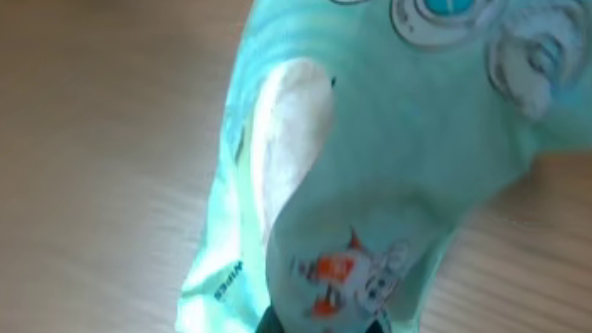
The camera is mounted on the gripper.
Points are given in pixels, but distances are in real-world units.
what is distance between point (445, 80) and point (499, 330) 75mm.
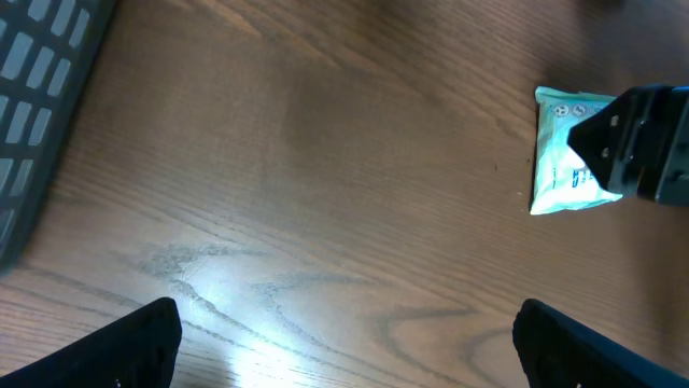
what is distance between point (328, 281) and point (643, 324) 368mm.
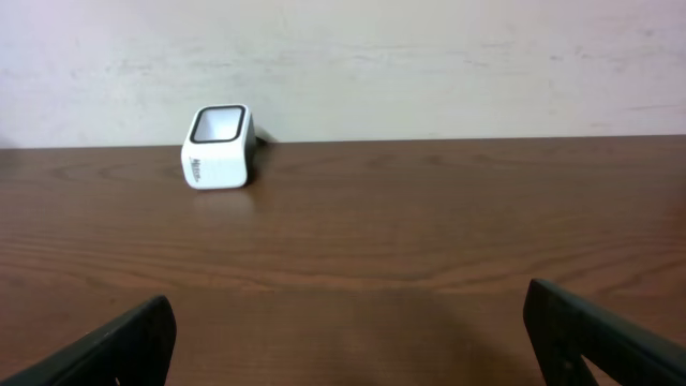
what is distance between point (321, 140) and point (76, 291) 400mm.
